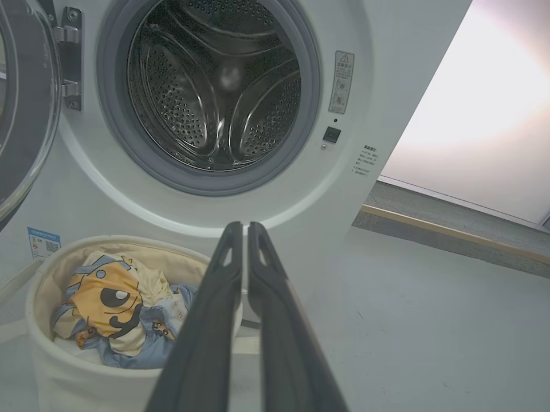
Looking through the camera, the spot at (320,151) is about 0.47 m away.
Looking through the camera, the spot at (26,103) is about 0.28 m away.
The camera sees the spot at (10,158) at a depth of 0.27 m.
